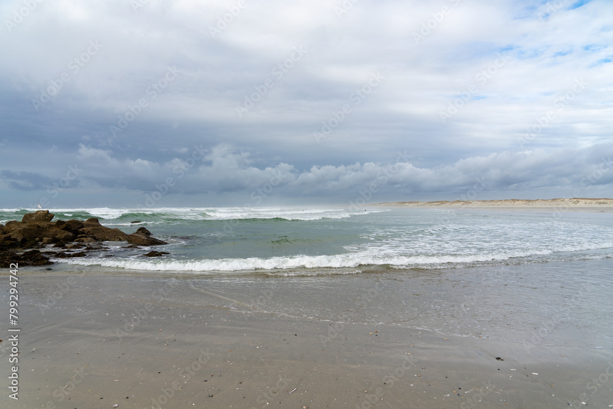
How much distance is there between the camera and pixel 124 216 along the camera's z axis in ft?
133

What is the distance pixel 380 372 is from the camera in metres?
3.93

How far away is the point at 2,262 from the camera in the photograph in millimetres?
12062

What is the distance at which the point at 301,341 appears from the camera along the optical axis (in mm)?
4875

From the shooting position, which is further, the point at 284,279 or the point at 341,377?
the point at 284,279

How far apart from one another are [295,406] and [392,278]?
21.7 ft

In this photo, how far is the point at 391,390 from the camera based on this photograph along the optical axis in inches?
140

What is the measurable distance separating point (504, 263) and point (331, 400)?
1061cm

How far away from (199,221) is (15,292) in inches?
1034

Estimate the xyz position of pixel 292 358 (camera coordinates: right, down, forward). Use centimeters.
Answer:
(-21, 224, 431)

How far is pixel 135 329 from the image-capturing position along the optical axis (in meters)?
5.38

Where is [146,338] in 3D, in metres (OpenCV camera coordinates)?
(-2.70, 2.26, 4.99)

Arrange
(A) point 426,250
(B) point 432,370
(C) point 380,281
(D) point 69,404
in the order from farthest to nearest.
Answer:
(A) point 426,250 → (C) point 380,281 → (B) point 432,370 → (D) point 69,404

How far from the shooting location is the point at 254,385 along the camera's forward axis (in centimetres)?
364

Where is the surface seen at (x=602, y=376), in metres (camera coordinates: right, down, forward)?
(3.87, 2.24, 3.87)

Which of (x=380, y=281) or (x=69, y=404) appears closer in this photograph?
(x=69, y=404)

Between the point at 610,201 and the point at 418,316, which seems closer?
the point at 418,316

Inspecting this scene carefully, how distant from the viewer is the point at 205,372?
3939mm

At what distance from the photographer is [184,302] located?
22.7 feet

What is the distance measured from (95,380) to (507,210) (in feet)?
239

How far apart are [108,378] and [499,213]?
57.1m

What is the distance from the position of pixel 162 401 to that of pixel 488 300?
6867mm

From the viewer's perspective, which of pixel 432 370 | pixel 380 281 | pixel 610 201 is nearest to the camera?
pixel 432 370
